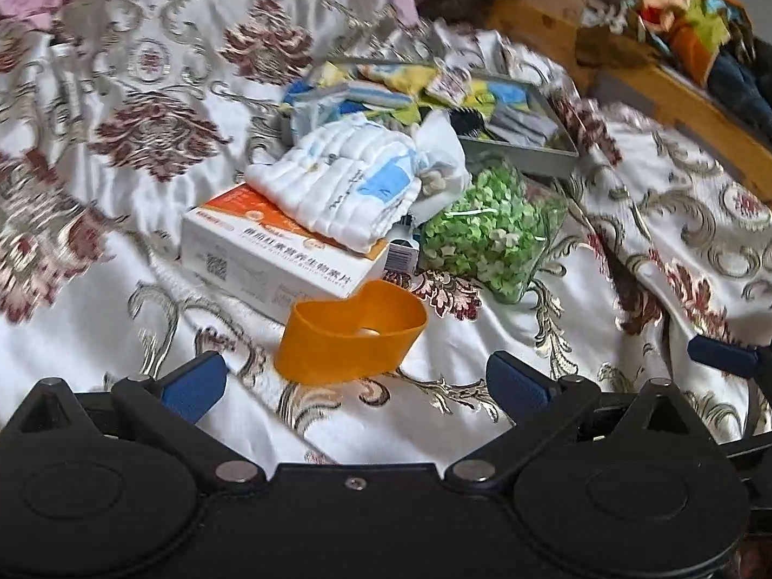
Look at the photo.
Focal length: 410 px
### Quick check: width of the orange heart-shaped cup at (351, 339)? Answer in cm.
5.0 centimetres

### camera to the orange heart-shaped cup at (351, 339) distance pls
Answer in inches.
The depth is 8.2 inches.

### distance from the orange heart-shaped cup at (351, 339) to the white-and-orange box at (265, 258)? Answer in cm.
Roughly 7.6 centimetres.

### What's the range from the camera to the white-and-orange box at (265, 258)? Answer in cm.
The white-and-orange box at (265, 258) sits about 24.2 centimetres away.

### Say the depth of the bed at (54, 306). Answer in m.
Looks like 0.183 metres.

